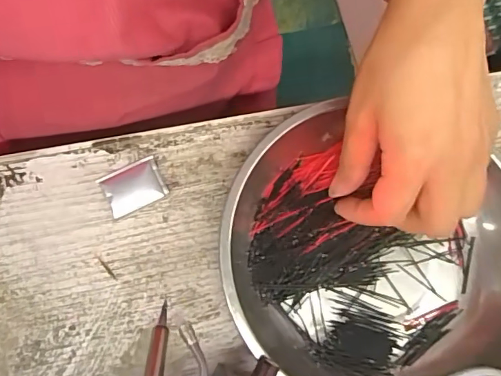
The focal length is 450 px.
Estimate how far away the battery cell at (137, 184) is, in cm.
29.7
